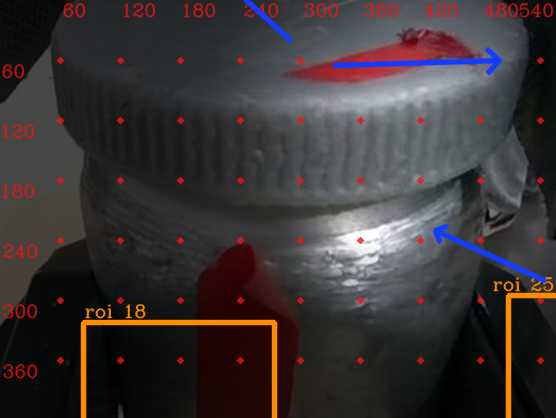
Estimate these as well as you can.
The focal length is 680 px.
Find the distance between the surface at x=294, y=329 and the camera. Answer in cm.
That's 6.3 cm.
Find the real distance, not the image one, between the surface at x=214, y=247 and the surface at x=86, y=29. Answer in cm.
My estimate is 2.6 cm.
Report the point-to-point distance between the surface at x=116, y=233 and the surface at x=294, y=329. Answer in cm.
About 2.0 cm, straight-line.
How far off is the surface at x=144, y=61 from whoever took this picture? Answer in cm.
Maybe 6.1 cm.
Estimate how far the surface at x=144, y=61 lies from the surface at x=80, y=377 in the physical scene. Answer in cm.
Estimated: 3.2 cm.
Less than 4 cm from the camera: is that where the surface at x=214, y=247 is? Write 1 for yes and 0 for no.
0
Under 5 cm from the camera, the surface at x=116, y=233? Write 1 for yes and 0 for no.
0
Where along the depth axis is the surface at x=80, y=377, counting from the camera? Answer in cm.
Somewhere near 6.6 cm.
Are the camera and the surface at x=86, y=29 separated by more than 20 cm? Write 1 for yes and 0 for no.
0
